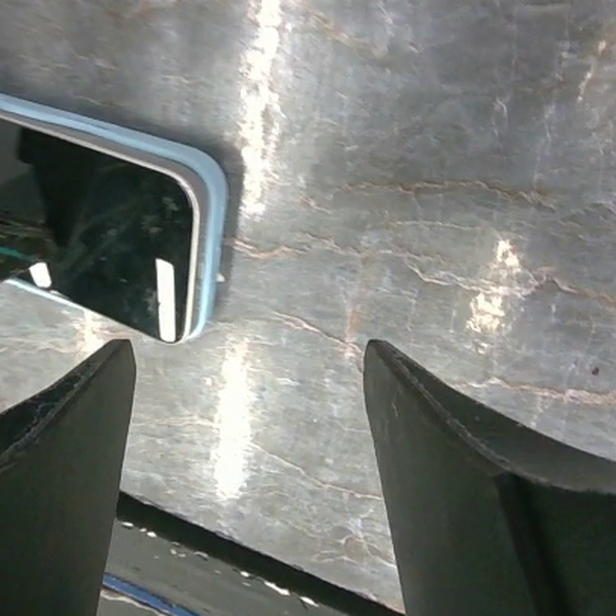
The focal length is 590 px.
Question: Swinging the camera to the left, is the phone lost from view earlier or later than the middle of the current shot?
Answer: later

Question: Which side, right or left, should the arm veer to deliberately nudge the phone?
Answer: left

